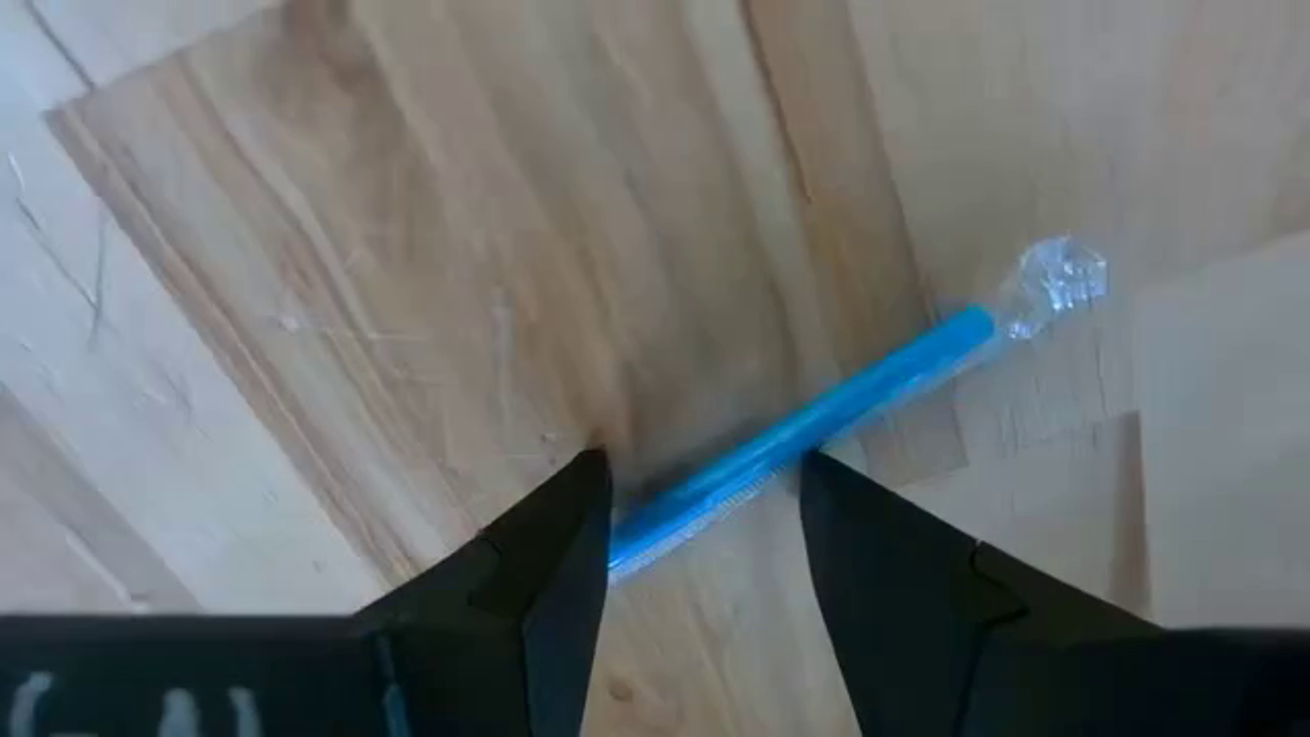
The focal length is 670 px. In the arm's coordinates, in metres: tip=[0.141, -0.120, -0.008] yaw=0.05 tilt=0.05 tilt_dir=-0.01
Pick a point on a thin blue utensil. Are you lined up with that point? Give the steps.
Thin blue utensil: pixel (840, 410)
Spot straight below the gripper: (720, 491)
Gap right in the picture ~ 0.019 m
Gap up in the picture ~ 0.015 m
Picture right, in the arm's axes = (cos(yaw), sin(yaw)) = (cos(0.05), sin(0.05)) = (0.999, 0.050)
Picture up, in the arm's axes = (-sin(yaw), cos(yaw)) = (-0.050, 0.999)
Move = gap right * picture right + gap up * picture up = 0.019 * (0.999, 0.050) + 0.015 * (-0.050, 0.999) = (0.018, 0.016) m
New position = tip + move = (0.141, -0.120) + (0.018, 0.016) = (0.159, -0.104) m
Length of the move = sqrt(0.018**2 + 0.016**2) = 0.024 m
Lined up (within 0.02 m)? 0.024 >= 0.02, so no
